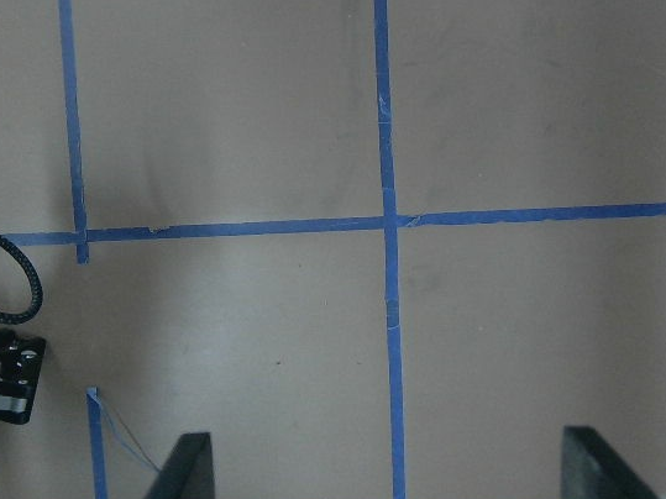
- lens-to-point 329,364 distance: 46.3cm
- lens-to-point 179,48 distance: 44.1cm
- direct distance point 329,364–point 531,141: 23.6cm
- point 654,93 z distance from camera: 43.0cm
- depth reading for point 241,390: 46.8cm
